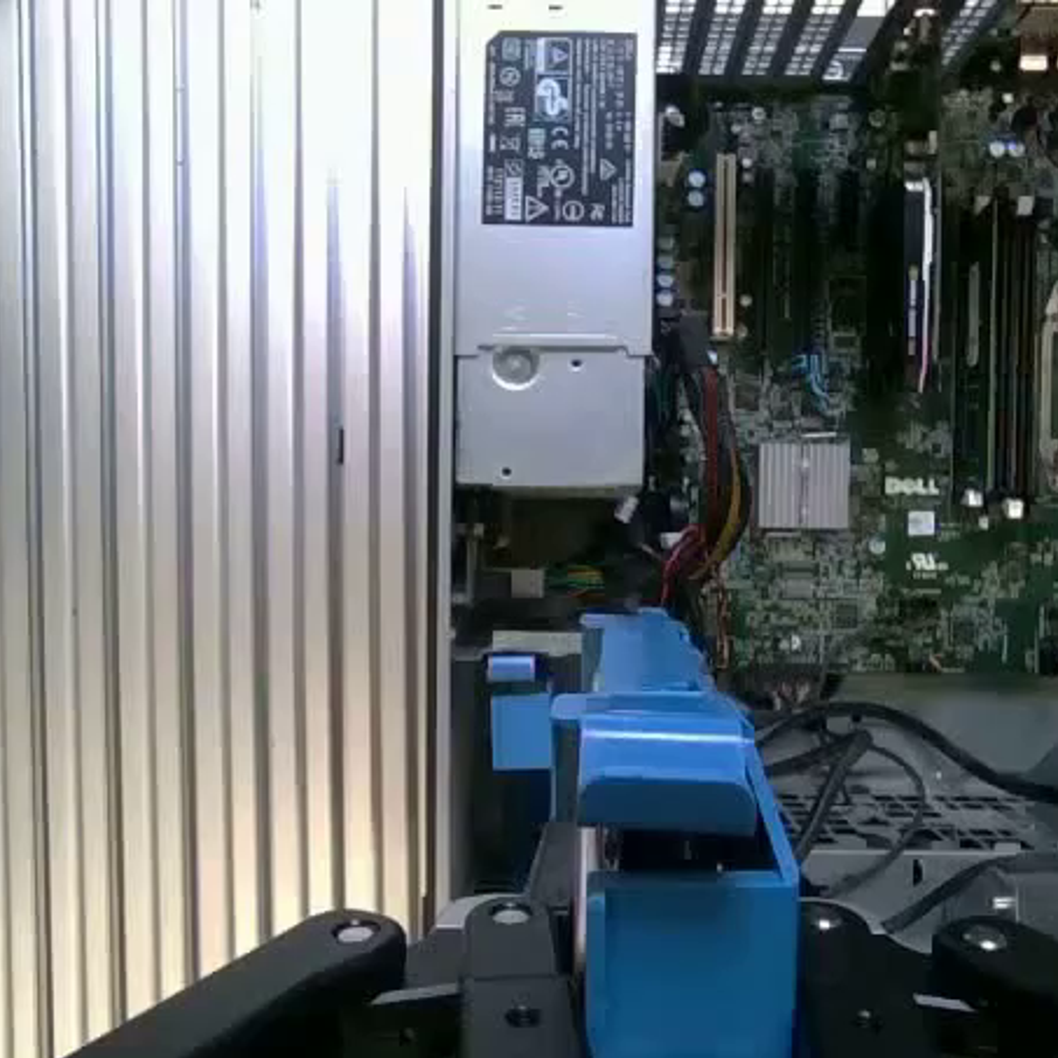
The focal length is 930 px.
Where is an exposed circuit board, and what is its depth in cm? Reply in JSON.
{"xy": [928, 543], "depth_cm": 45.2}
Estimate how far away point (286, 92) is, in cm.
46.4
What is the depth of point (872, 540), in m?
0.450
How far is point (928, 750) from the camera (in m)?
0.465
